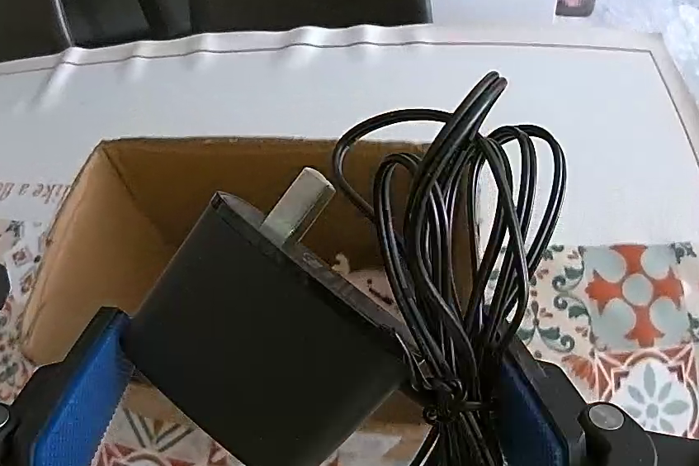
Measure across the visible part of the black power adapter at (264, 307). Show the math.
Real size: about 5.4 cm
Edge pixels: (189, 232), (370, 413)
Apparent size = sqrt((370 - 189)^2 + (413 - 232)^2) = 256 px
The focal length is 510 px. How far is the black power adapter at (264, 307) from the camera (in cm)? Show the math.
Distance = focal length * real size / apparent size = 510 * 5.4 / 256 = 10.8 cm
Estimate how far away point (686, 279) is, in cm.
31.9
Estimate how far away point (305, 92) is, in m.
0.531
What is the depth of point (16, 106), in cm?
63.3
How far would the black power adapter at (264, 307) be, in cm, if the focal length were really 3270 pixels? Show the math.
Distance = focal length * real size / apparent size = 3270 * 5.4 / 256 = 69.0 cm
